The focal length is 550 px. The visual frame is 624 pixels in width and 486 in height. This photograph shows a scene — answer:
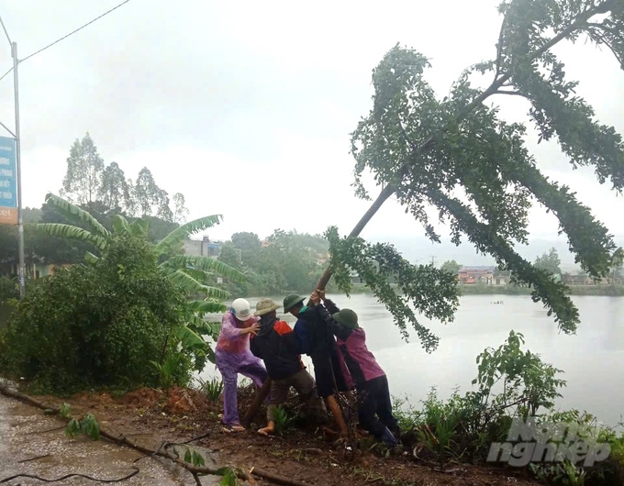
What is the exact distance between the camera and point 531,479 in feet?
15.1

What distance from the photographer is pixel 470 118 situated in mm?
4922

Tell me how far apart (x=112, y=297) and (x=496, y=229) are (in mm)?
4931

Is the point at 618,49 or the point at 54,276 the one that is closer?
the point at 618,49

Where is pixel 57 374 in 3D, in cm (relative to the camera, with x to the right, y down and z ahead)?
(-335, 173, 730)

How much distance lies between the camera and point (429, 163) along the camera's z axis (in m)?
5.04

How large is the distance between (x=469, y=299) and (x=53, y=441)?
15.7m

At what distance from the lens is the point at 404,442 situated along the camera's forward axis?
18.0ft

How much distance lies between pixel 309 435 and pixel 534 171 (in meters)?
3.29

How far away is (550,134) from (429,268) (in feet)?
5.25

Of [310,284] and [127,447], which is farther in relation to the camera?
[310,284]

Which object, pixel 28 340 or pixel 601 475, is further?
pixel 28 340

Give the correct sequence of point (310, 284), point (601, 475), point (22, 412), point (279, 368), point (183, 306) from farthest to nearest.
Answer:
1. point (310, 284)
2. point (183, 306)
3. point (22, 412)
4. point (279, 368)
5. point (601, 475)

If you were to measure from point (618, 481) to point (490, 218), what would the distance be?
235 cm

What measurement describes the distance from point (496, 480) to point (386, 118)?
314cm

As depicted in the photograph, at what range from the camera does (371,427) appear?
5.26 metres

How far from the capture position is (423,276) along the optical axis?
5262 mm

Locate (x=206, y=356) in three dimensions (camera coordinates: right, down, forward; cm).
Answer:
(-209, 223, 1092)

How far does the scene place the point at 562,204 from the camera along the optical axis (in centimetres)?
455

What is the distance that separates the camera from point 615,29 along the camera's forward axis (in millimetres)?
4637

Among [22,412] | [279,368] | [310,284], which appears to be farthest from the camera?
[310,284]

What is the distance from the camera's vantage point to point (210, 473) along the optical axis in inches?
150

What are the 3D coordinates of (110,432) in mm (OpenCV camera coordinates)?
(-1959, 1843, 5398)
